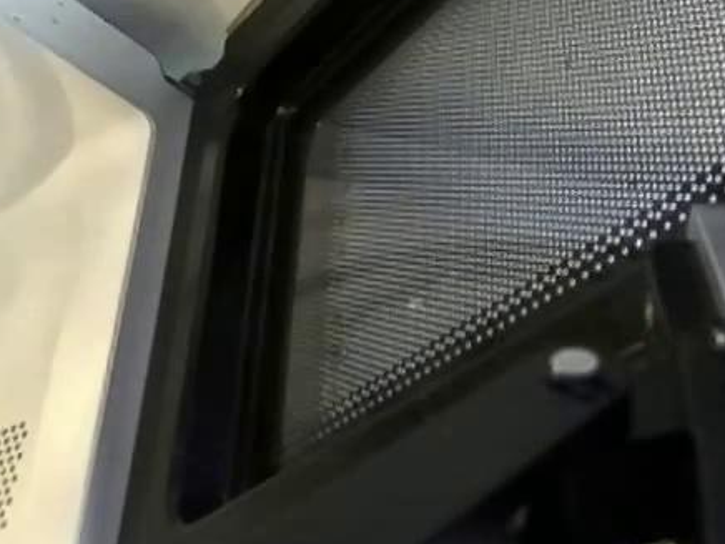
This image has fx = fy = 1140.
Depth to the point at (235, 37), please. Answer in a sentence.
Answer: The camera's distance to the point at (235, 37) comes out to 44.0cm.
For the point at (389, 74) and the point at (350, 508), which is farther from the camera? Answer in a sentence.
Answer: In terms of distance to the camera, between the point at (389, 74) and the point at (350, 508) the larger belongs to the point at (389, 74).
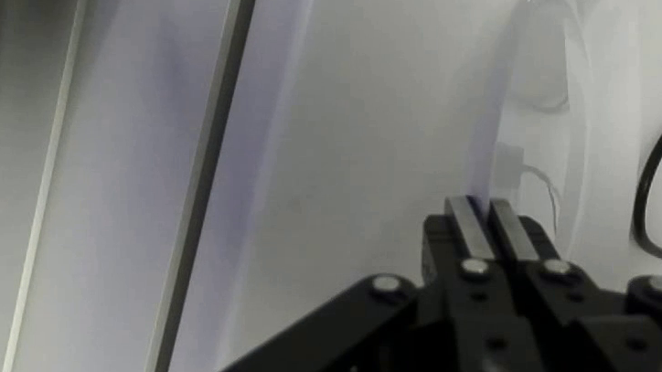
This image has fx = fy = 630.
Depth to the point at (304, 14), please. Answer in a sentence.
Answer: The camera's distance to the point at (304, 14) comes out to 21.2cm.
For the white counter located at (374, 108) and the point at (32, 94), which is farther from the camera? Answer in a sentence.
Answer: In terms of distance to the camera, between the white counter located at (374, 108) and the point at (32, 94) the larger belongs to the point at (32, 94).
